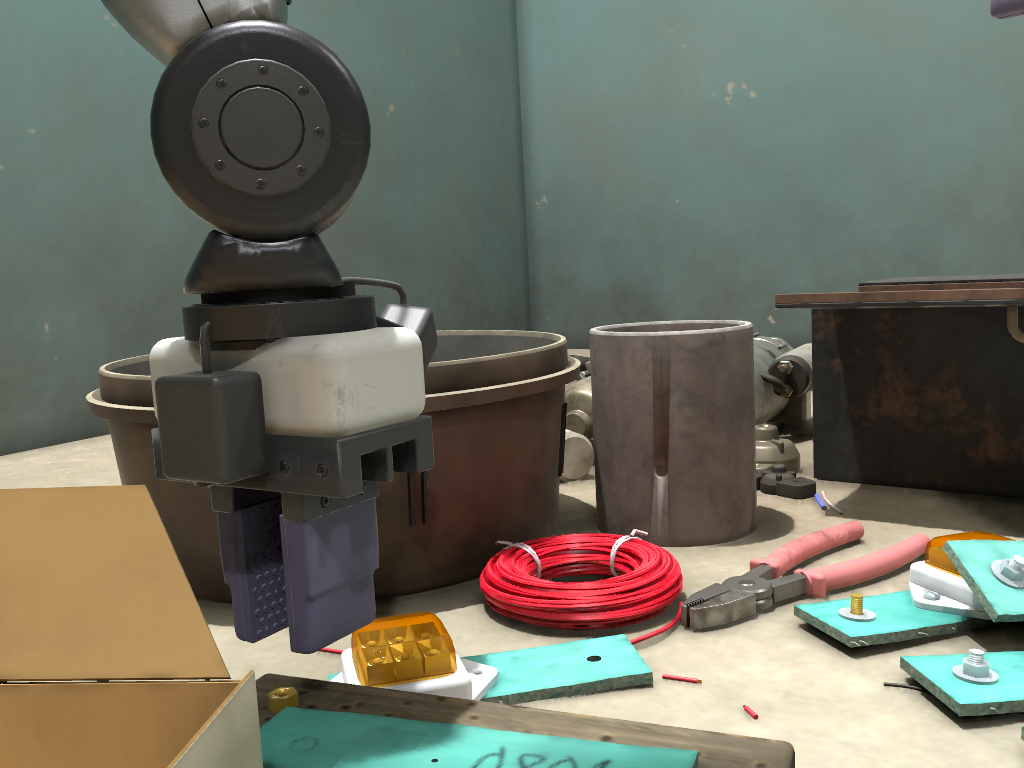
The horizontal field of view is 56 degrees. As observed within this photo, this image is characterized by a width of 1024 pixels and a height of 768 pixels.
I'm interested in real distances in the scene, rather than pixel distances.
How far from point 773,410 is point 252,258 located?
77.5cm

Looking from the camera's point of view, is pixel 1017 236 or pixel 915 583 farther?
pixel 1017 236

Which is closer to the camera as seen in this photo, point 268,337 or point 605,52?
point 268,337

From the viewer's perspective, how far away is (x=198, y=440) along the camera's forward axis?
1.041 feet

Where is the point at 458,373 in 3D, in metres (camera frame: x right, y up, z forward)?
(-0.031, 0.006, 0.558)

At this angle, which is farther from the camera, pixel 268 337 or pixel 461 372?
pixel 461 372

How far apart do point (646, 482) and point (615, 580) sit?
0.14 meters

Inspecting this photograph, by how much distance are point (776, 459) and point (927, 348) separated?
6.18 inches

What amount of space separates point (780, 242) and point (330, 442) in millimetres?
1706

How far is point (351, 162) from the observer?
1.052ft

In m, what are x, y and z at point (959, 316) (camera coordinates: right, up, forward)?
(0.340, 0.051, 0.725)

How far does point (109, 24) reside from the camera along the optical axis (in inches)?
49.22

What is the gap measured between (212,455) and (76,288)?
102.2 cm

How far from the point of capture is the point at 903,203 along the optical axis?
1.76m

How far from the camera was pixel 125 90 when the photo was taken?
1.27 metres

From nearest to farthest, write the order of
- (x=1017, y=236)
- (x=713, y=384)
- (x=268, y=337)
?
(x=268, y=337)
(x=713, y=384)
(x=1017, y=236)

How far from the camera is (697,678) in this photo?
44.1 centimetres

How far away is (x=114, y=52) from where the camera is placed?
4.125ft

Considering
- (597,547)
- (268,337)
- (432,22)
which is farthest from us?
(432,22)

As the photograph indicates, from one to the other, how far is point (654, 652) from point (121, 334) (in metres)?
1.02

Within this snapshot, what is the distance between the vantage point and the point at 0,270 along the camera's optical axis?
1.13 m

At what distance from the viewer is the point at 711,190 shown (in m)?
1.95

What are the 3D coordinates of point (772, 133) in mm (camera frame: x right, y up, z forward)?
(510, 490, 1868)
